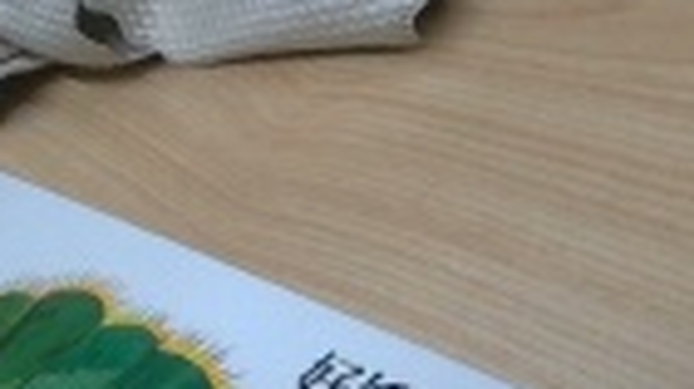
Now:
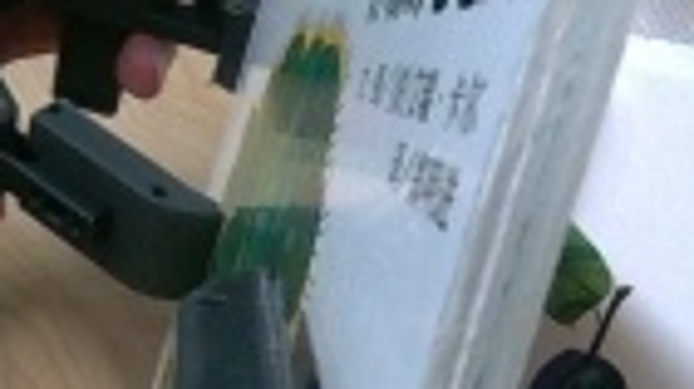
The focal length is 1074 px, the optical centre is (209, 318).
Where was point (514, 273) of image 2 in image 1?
moved
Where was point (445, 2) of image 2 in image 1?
on the gripper
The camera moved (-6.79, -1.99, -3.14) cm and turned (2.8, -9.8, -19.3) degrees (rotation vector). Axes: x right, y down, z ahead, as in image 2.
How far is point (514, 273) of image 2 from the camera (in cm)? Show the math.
Match in image 1: it moved, so can't triangulate
Depth by eye ~ 6.3 cm
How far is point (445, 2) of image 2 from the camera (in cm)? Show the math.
Match in image 1: it moves with the camera, so can't triangulate
Depth by eye ~ 7.8 cm
